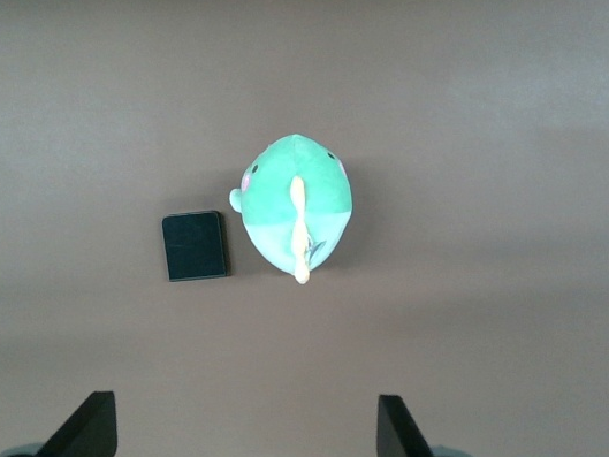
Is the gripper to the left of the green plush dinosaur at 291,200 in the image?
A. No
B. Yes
B
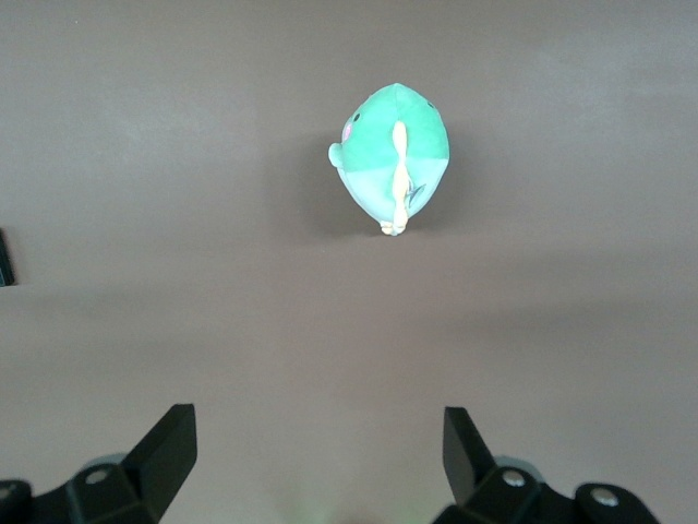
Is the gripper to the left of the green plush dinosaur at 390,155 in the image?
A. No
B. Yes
B
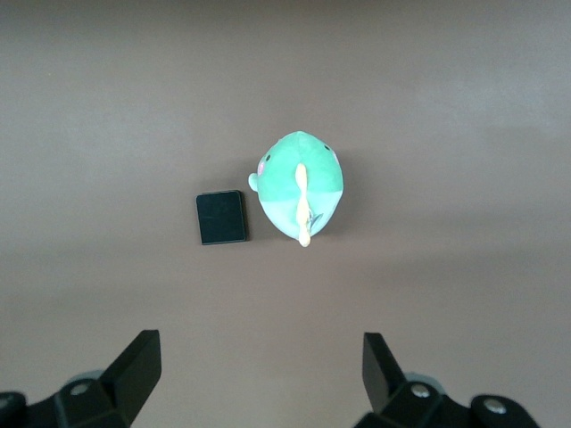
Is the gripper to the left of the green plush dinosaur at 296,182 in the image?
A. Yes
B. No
A
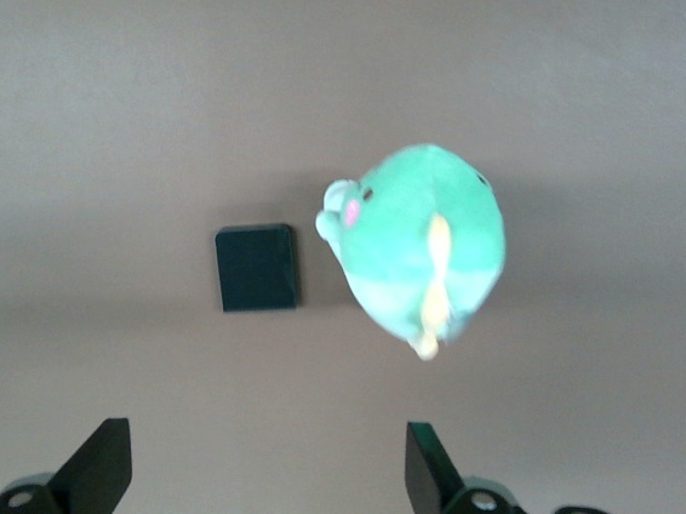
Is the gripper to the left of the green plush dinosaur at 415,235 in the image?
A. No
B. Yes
B
